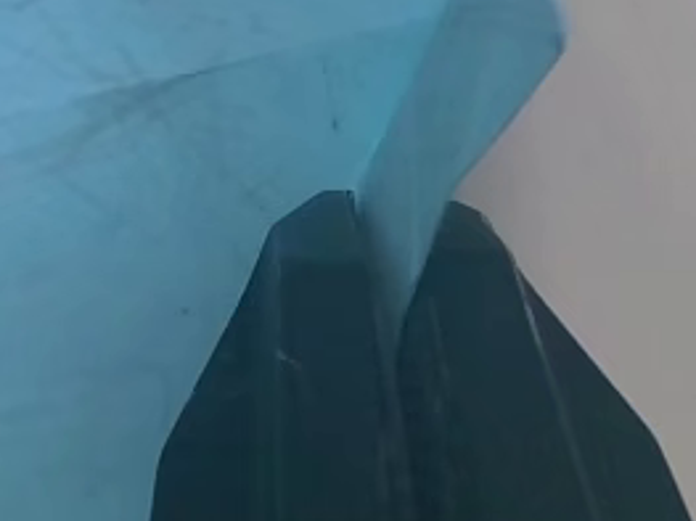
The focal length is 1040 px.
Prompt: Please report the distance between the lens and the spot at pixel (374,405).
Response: 0.067 m

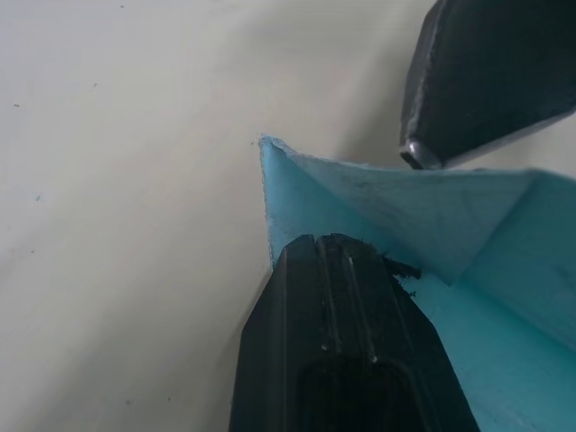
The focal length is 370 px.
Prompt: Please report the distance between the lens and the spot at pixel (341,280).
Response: 0.067 m

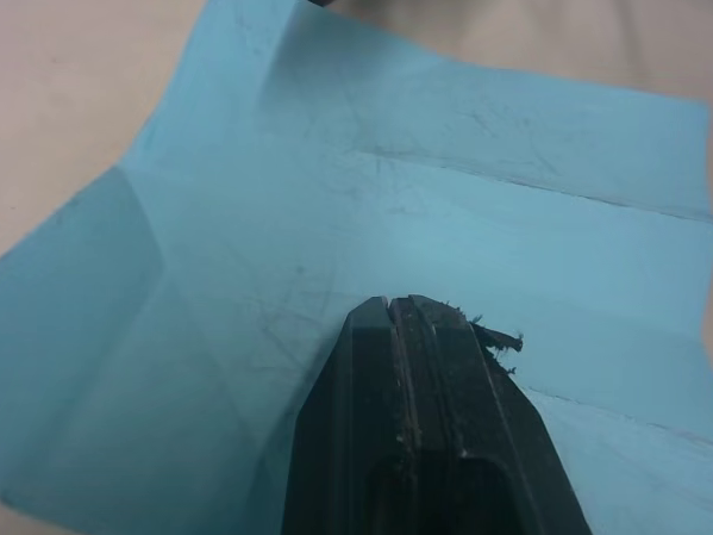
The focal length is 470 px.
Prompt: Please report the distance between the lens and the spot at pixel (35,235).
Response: 0.096 m

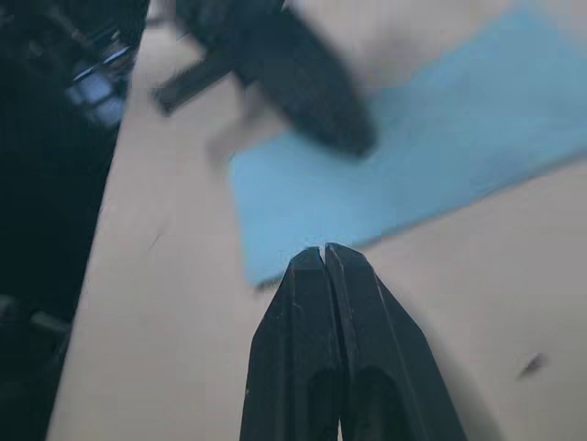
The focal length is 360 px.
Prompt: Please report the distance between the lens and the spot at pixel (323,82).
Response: 0.141 m

